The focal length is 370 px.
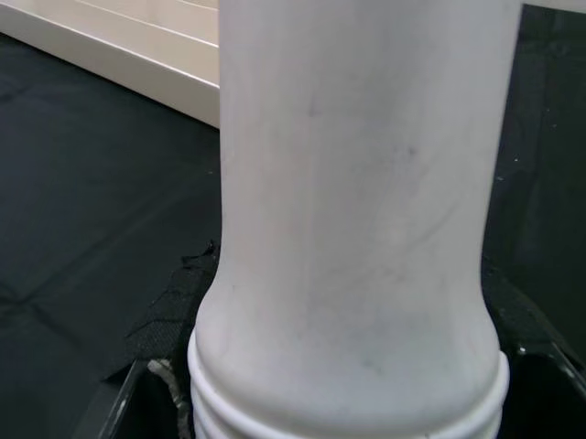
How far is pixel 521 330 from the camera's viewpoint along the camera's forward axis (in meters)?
0.063

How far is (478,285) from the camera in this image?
0.209 feet

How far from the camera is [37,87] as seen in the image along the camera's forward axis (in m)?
0.317

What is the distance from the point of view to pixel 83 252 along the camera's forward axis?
19.3 centimetres

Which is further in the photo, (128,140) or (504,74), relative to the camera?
(128,140)

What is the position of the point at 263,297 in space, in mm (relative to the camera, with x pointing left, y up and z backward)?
(5, -11, -56)

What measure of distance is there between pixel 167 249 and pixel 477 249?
0.165 metres

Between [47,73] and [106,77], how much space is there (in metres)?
0.069

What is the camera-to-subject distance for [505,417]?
66 mm

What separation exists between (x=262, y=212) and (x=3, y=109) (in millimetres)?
338

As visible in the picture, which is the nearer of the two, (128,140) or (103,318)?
(103,318)

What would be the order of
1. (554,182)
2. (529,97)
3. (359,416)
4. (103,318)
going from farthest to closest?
(529,97) → (554,182) → (103,318) → (359,416)

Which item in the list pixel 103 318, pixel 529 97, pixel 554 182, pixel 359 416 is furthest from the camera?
pixel 529 97

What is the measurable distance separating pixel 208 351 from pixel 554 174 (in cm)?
25.4

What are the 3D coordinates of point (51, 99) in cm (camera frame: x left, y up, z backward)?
(20.0, 10.2, -30.2)

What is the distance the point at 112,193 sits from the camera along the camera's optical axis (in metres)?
0.224

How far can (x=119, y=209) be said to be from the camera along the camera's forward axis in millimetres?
214

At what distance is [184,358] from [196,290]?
1.4cm

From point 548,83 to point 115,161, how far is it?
14.00 inches

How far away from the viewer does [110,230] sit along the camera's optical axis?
20.4 cm

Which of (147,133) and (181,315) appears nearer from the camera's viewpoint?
(181,315)

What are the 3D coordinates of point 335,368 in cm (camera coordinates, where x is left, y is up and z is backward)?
(-0.6, -2.1, -5.4)

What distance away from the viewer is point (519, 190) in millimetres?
223
